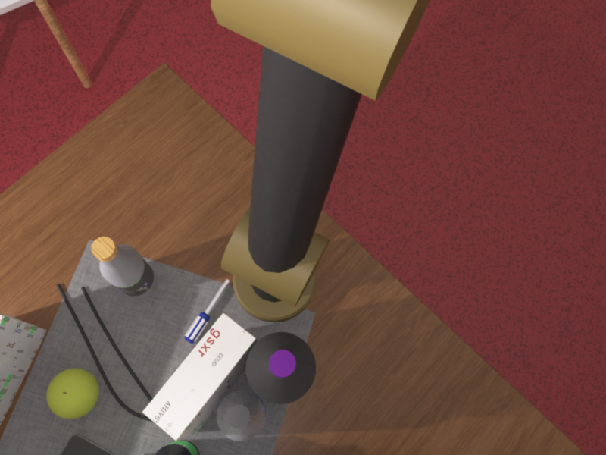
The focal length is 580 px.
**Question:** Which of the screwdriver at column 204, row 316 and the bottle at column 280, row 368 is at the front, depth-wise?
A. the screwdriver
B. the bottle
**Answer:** B

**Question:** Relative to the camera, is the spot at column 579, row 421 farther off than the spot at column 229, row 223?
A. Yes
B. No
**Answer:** A

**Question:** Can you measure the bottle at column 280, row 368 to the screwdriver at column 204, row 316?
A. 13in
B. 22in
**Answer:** A

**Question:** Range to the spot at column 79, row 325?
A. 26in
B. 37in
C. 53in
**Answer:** B

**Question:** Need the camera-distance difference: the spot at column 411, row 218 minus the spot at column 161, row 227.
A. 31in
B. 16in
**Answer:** A

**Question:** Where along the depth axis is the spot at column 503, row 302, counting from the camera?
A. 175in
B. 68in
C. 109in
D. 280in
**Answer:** B

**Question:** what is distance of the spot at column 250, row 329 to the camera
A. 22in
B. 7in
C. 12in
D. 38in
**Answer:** D

